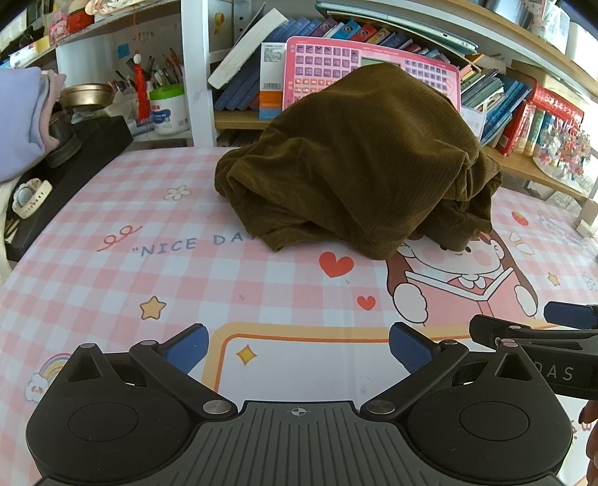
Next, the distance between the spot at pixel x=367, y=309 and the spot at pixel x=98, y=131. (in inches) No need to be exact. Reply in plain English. A string stretched from the spot at pixel x=367, y=309 to the spot at pixel x=98, y=131 would measure 23 in.
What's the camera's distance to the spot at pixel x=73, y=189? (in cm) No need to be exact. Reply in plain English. From the lens, the spot at pixel x=73, y=189 is about 34 cm away.
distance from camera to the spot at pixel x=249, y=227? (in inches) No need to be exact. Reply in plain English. The range from the camera to the spot at pixel x=249, y=227 is 11 in.
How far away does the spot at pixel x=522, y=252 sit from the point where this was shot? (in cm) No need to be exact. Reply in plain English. Seen from the camera, the spot at pixel x=522, y=252 lies at a depth of 30 cm.
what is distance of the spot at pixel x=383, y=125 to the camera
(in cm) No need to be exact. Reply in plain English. In camera coordinates, the spot at pixel x=383, y=125 has a depth of 20 cm.
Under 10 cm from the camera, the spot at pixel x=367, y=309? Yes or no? no
